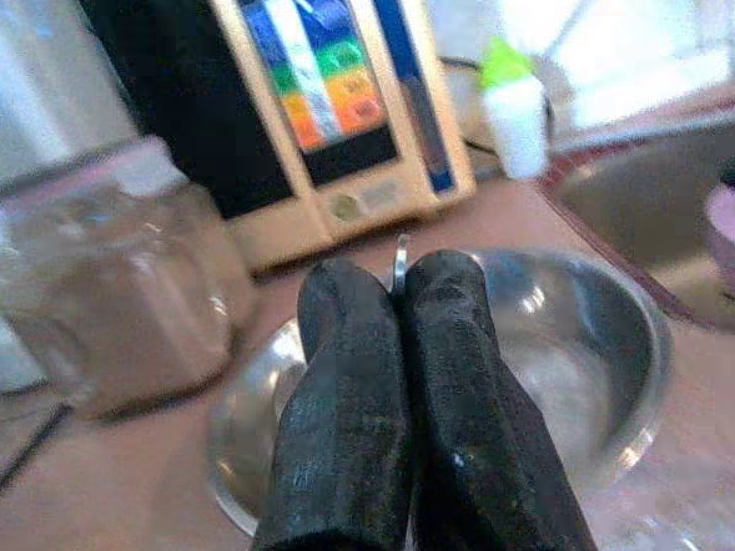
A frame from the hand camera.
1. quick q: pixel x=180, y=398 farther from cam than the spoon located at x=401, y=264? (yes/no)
Yes
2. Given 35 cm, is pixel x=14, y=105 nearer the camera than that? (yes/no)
Yes
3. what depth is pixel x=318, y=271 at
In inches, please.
3.9
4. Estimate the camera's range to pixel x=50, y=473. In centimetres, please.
27.5
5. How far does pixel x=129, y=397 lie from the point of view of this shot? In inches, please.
11.4
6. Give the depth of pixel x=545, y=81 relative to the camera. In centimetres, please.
49.2
